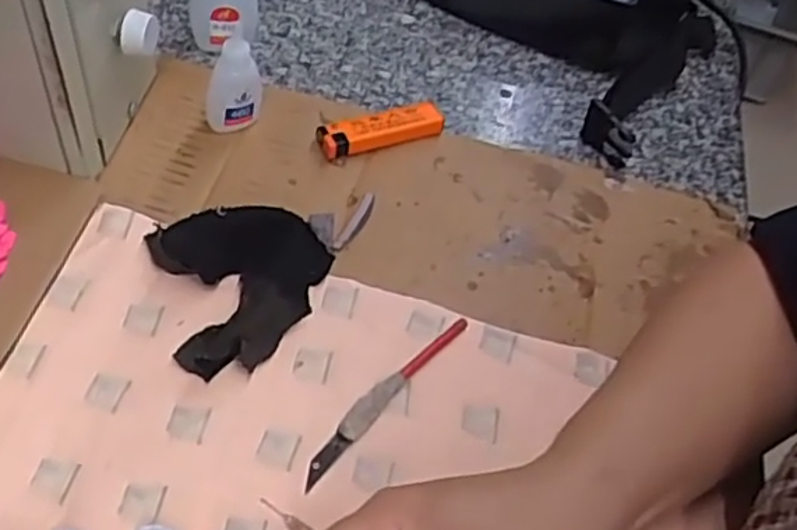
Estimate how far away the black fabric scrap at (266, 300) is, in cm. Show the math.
Opposite edges: (151, 257), (335, 257)
True span across the view ≈ 9.7 cm
Span in the image = 335 - 151 = 184 px
Focal length ≈ 830 px
Distance = focal length · true span / span in the image = 830 · 9.7 / 184 = 43.8 cm
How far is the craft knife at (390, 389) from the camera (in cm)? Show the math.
Opposite edges: (465, 318), (305, 484)
True span across the view ≈ 11.4 cm
Span in the image = √((465 - 305)² + (484 - 318)²) = 231 px
Distance = focal length · true span / span in the image = 830 · 11.4 / 231 = 41.0 cm
